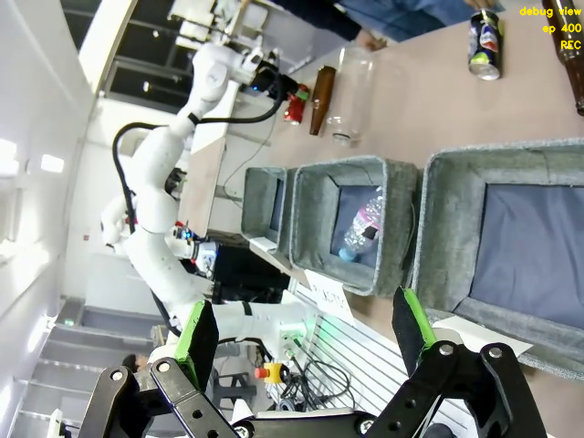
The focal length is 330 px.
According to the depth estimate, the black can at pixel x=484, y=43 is 0.39 m from the camera.
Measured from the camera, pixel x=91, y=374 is 3.64 m away.
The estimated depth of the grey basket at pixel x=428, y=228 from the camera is 0.42 m.
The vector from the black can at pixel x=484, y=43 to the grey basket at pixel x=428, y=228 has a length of 0.30 m.
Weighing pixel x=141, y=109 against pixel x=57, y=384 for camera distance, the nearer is pixel x=57, y=384.
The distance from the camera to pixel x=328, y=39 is 2.66 m.
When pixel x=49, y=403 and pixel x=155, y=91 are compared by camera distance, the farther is pixel x=155, y=91.
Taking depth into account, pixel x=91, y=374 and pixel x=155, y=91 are 4.58 m apart.
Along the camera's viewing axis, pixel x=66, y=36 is 2.75 m out.
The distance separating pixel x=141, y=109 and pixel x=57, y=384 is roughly 4.37 m.
